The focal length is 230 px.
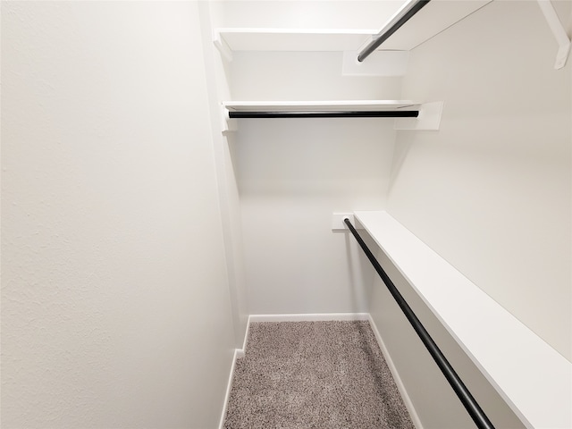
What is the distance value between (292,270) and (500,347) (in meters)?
1.31

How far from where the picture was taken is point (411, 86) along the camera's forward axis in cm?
128

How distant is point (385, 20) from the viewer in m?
1.31

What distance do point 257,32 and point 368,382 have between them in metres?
2.10

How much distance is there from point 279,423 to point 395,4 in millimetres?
2462

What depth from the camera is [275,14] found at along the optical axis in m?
1.27

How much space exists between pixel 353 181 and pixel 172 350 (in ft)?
4.49

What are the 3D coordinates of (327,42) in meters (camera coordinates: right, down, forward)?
(0.22, -0.89, 1.17)

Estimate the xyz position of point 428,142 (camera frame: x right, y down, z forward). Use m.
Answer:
(0.71, -0.36, 1.13)

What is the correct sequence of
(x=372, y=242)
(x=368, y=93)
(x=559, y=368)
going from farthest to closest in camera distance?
(x=372, y=242), (x=368, y=93), (x=559, y=368)

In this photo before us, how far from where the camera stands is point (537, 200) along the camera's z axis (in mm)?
641

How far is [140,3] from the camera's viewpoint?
22.6 inches

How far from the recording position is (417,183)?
4.03 feet

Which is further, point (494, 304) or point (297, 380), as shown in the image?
point (297, 380)

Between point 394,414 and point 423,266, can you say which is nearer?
point 423,266

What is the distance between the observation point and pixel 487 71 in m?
0.79

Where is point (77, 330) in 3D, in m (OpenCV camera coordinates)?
(-0.36, 0.20, 0.39)

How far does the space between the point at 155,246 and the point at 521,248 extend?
108cm

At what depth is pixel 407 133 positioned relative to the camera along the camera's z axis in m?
1.33

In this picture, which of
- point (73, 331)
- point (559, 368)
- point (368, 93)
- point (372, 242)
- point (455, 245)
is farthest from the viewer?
point (372, 242)

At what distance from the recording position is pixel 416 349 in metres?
1.26

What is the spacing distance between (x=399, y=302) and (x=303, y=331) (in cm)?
118

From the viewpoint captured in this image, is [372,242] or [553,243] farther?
[372,242]
